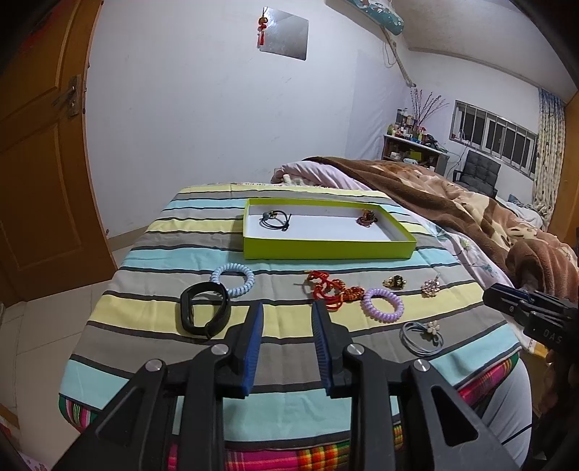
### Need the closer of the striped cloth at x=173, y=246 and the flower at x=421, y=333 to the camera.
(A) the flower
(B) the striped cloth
(A) the flower

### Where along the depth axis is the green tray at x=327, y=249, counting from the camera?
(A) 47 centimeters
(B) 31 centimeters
(B) 31 centimeters

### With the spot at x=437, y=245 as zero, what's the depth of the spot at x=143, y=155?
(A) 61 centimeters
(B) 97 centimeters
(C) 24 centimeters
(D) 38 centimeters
(A) 61 centimeters

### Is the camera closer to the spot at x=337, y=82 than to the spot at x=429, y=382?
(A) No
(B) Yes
(A) No

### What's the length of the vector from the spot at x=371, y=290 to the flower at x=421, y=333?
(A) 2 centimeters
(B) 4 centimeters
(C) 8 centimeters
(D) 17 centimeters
(C) 8 centimeters

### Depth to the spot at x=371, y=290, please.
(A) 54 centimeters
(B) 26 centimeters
(B) 26 centimeters

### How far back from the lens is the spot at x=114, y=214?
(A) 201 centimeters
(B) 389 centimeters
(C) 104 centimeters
(C) 104 centimeters

